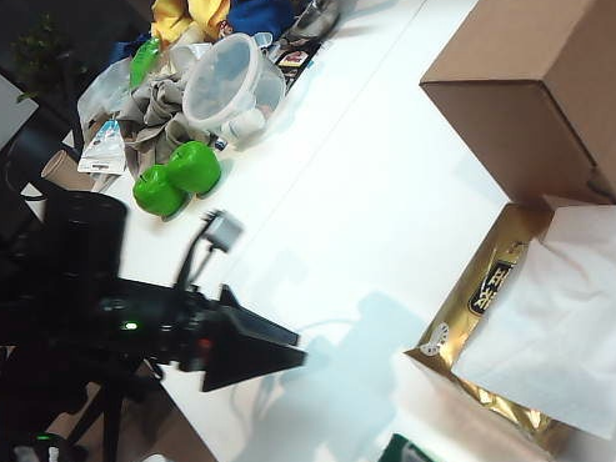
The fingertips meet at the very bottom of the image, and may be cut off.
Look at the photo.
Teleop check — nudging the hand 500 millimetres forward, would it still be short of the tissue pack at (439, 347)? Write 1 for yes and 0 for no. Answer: 0
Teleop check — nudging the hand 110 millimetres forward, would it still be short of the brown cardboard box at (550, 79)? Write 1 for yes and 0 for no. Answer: 1
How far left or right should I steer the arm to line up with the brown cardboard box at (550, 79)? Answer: Right by 138 millimetres.
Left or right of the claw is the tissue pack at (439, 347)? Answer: Right.
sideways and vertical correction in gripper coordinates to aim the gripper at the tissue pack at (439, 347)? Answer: Right by 109 millimetres and down by 169 millimetres.
